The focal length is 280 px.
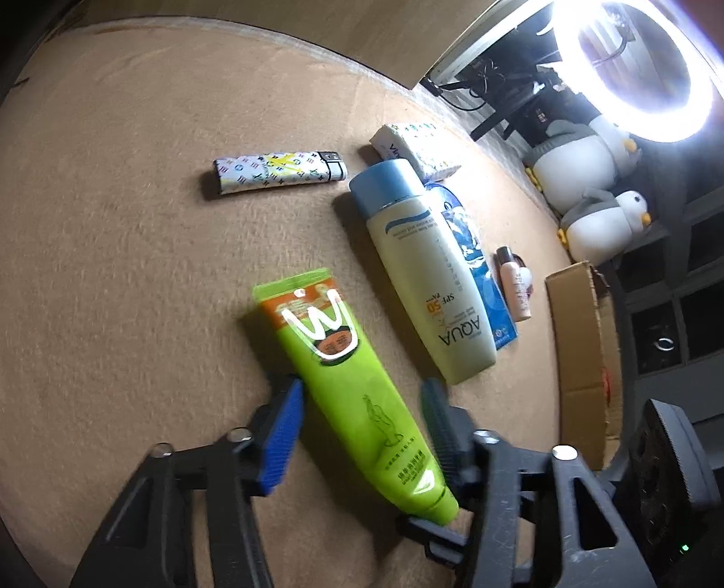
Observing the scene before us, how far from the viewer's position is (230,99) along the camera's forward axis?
0.512 ft

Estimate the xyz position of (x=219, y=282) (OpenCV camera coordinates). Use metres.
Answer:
(-0.073, -0.013, 0.129)

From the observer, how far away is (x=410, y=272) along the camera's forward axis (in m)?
0.166

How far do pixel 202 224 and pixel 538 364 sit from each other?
339 millimetres

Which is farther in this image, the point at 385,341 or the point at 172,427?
the point at 385,341

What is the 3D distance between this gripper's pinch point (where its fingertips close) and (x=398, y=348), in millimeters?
50

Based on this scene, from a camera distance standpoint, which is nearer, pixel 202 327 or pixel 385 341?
pixel 202 327

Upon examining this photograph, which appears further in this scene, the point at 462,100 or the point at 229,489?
the point at 462,100

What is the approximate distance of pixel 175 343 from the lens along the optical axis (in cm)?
11.0

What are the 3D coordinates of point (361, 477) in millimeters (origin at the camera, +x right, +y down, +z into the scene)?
(-1, 96, 137)

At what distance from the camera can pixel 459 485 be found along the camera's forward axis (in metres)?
0.062

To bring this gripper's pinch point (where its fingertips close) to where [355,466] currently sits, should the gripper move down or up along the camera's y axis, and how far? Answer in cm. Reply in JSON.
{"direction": "down", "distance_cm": 5.3}

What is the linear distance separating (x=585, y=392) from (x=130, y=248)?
44.6 centimetres

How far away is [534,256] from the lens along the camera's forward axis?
1.108 ft

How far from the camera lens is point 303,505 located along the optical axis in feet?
0.384

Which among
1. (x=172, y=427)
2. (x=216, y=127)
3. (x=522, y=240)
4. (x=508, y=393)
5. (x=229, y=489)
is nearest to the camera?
(x=229, y=489)

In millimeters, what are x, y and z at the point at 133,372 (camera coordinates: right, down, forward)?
(-106, 30, 95)

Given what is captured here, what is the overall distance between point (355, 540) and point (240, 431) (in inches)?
4.49

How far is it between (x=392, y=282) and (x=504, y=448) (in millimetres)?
133

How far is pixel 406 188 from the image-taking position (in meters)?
0.164

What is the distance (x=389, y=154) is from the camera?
0.207 meters

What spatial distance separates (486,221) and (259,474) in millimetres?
313

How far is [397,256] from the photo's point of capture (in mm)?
166

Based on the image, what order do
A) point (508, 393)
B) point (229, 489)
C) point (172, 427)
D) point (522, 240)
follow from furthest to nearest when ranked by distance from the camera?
point (522, 240), point (508, 393), point (172, 427), point (229, 489)

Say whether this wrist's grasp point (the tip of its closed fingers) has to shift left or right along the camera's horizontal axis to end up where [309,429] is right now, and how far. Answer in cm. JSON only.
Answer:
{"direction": "left", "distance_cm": 2.7}

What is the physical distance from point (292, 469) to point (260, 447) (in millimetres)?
66

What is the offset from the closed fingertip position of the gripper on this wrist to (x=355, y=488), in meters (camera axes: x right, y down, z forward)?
(-0.004, 0.067, 0.003)
